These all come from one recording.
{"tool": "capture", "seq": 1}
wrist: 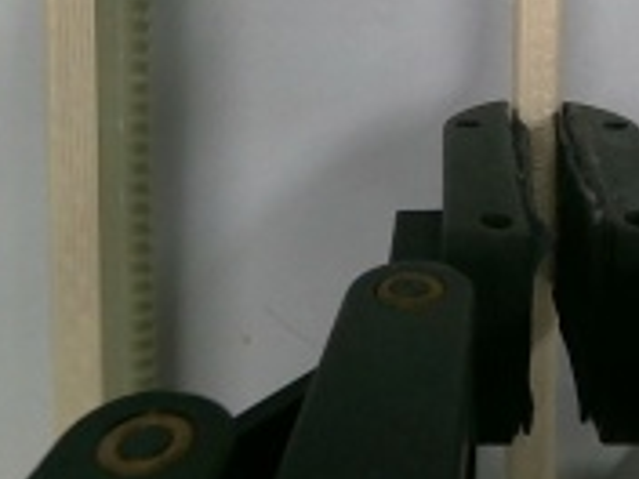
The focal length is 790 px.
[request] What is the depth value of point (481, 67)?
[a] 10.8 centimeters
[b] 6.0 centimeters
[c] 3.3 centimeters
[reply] a
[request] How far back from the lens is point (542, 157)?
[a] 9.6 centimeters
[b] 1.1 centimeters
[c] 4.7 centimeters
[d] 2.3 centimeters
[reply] a
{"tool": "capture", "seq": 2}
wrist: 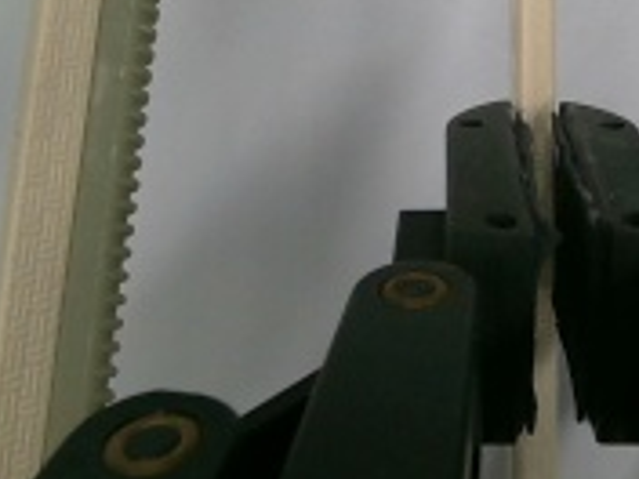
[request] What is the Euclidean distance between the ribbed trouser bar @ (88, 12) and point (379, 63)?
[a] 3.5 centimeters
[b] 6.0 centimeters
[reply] b
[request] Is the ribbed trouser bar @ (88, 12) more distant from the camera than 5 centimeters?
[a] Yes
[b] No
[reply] a
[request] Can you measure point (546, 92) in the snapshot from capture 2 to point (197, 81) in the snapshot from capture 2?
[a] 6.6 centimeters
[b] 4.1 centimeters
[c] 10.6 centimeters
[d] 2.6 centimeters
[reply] a
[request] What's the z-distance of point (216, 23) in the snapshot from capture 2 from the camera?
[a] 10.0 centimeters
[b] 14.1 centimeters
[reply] b
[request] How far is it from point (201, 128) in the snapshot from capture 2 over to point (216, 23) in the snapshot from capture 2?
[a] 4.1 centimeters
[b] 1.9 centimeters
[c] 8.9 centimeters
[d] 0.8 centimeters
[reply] b
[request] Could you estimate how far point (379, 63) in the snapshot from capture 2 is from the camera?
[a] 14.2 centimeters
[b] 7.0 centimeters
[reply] a
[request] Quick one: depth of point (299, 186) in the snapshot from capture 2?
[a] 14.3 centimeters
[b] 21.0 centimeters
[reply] a
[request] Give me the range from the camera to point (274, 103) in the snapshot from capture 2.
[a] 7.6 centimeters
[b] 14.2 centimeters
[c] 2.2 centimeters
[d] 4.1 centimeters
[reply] b
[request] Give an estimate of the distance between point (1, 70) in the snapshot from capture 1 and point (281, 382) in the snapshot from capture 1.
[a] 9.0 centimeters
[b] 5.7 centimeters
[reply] b
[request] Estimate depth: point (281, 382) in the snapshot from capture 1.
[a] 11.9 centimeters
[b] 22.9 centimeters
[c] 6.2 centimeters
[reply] a
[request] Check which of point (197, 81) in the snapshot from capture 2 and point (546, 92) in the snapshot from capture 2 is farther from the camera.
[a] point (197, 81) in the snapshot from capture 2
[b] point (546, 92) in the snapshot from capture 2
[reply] a
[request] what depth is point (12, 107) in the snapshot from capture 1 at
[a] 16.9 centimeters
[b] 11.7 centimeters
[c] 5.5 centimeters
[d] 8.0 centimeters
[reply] b
